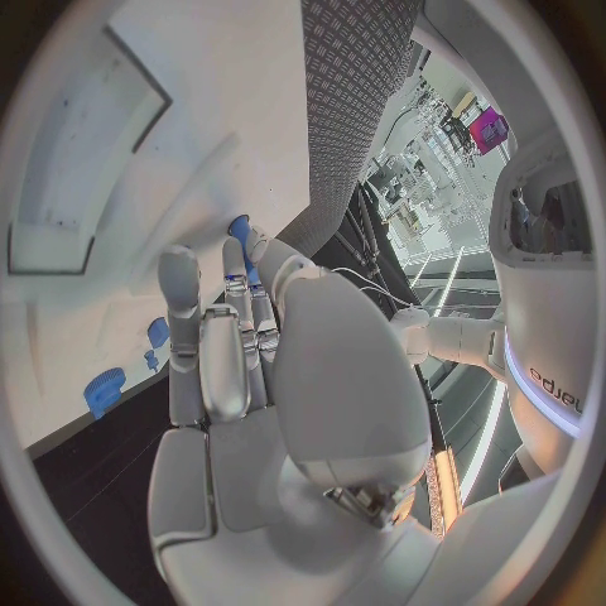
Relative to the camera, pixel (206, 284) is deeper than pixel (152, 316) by 45 millimeters.
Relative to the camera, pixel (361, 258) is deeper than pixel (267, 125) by 567 millimeters.
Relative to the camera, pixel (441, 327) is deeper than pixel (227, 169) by 243 millimeters.
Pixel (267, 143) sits 94 millimeters from the camera.
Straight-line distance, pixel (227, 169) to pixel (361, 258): 641 millimeters.
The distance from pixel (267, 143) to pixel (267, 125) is 12 millimeters.
